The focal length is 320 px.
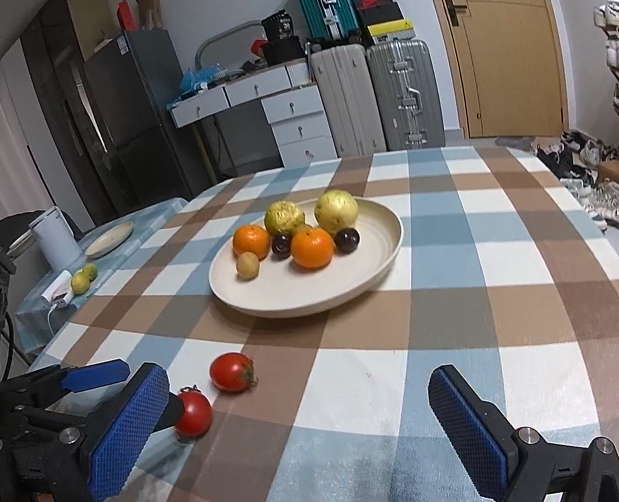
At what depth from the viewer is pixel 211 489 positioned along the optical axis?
0.474 feet

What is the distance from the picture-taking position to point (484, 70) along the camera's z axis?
1.872 m

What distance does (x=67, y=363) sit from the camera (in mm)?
288

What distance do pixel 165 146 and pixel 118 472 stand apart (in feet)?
7.818

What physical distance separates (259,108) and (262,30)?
642mm

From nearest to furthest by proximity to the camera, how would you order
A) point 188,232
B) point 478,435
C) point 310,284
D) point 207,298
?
1. point 478,435
2. point 310,284
3. point 207,298
4. point 188,232

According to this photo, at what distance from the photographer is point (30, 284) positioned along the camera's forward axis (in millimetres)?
932

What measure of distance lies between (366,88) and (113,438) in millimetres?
1926

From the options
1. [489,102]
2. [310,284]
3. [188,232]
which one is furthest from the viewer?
[489,102]

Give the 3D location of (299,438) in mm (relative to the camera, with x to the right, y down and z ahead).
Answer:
(-6, 113, 168)

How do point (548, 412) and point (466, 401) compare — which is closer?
point (466, 401)

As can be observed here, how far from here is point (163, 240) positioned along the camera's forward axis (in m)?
0.517

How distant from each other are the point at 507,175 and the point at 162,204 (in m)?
1.127

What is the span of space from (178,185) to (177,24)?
4.663ft

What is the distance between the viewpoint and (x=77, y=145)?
2.251 metres

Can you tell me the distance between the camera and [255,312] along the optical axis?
0.248 metres

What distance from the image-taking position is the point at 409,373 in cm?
18.8

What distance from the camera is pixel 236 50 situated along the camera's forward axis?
2.033 meters

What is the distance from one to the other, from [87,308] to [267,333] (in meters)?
0.336

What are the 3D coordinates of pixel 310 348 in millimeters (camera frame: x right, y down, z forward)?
(1, 73, 230)

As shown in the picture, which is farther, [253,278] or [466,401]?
[253,278]

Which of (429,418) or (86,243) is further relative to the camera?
(86,243)

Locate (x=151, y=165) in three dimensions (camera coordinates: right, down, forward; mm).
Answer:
(-1226, -694, 2192)
